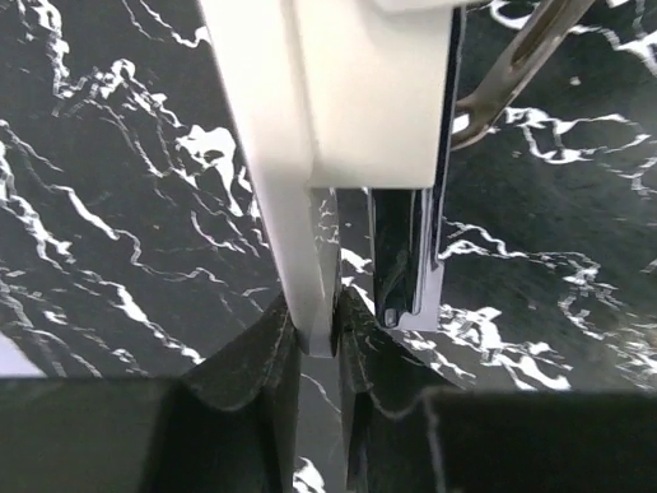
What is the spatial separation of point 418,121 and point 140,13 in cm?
27.0

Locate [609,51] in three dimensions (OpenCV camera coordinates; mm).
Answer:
(110, -76, 191)

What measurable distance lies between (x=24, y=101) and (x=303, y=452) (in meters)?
0.30

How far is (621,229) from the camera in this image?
202mm

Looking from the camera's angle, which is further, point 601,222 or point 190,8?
point 190,8

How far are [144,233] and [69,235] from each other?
0.07m

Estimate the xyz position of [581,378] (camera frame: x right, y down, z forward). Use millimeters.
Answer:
(112, 58, 220)

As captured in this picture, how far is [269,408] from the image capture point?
0.09m

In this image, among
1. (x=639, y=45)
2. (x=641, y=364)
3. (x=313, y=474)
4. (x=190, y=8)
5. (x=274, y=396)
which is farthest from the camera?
(x=313, y=474)

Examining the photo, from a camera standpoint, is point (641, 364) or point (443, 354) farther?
point (443, 354)

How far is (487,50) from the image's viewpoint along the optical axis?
0.21 metres

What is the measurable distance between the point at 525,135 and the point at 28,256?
34.6 centimetres

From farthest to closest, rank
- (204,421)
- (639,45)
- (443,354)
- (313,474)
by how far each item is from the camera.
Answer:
(313,474)
(443,354)
(639,45)
(204,421)

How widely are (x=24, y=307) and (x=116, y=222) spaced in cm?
12.8

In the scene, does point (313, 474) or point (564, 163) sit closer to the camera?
point (564, 163)

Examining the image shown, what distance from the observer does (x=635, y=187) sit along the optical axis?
0.645 feet

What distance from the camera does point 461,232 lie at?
22.9 cm

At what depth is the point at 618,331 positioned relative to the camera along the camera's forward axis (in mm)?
210

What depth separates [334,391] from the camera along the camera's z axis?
0.27 m

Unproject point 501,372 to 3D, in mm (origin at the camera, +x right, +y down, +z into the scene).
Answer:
(81, 59, 234)

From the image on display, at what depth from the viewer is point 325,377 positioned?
27.5 centimetres

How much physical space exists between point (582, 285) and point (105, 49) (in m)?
0.29

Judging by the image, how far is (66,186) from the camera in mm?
332
